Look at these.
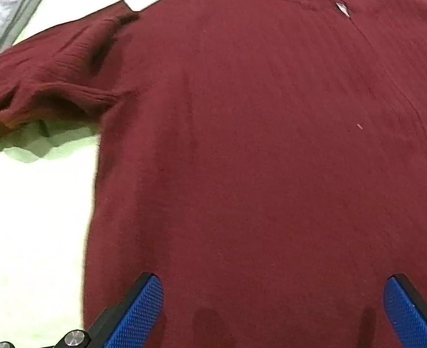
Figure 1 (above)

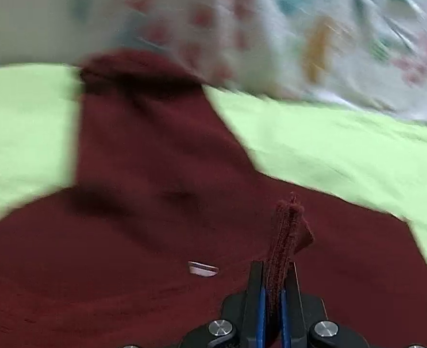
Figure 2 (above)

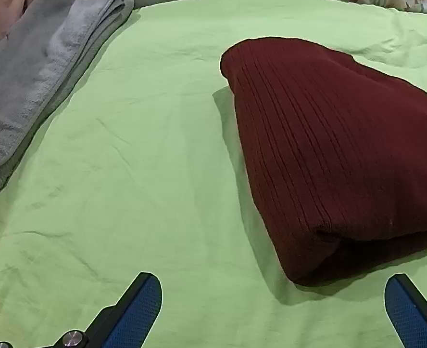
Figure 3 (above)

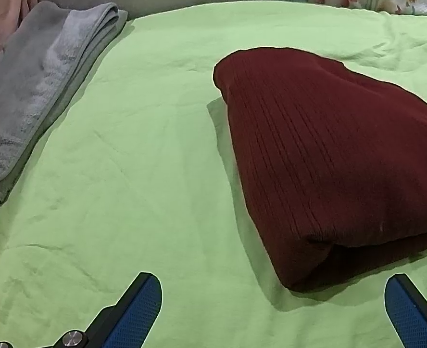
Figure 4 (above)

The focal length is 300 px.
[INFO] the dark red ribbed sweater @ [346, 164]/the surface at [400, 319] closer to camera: The surface at [400, 319].
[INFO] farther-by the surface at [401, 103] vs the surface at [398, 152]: 0.074 m.
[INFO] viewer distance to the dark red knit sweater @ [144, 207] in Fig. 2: 0.256 m.
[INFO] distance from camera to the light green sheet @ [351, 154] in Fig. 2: 0.395 m.
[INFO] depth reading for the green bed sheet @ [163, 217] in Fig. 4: 0.267 m.
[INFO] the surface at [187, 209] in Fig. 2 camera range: 0.280 m.
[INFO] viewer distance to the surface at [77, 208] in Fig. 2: 0.254 m.
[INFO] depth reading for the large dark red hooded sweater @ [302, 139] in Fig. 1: 0.179 m.
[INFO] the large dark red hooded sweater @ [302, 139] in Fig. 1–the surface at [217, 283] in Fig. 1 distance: 0.101 m.
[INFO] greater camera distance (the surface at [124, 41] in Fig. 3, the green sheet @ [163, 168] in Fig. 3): The surface at [124, 41] in Fig. 3.
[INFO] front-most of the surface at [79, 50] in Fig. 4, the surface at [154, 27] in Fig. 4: The surface at [79, 50] in Fig. 4.
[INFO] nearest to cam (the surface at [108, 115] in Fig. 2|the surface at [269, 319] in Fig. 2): The surface at [269, 319] in Fig. 2.
